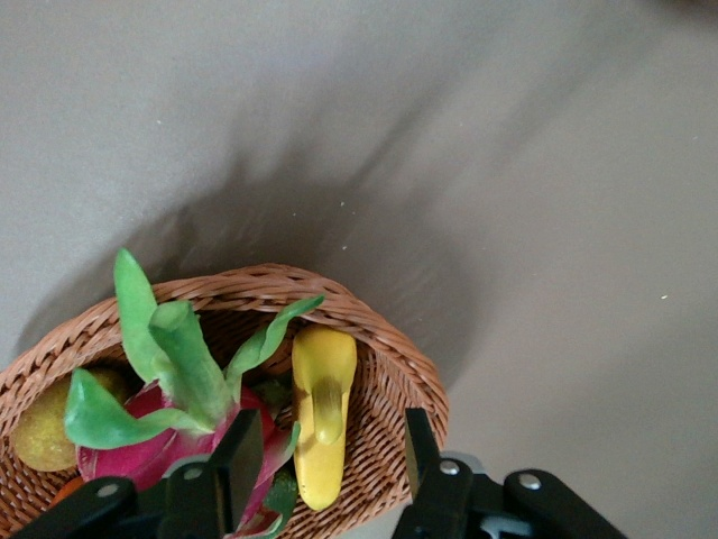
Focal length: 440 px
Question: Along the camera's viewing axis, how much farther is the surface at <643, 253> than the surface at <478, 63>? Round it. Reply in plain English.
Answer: It's 7 cm deeper.

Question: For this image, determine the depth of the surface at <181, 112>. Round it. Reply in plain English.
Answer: Depth: 22 cm.

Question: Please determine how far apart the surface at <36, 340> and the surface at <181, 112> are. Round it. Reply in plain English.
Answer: It comes to 19 cm.

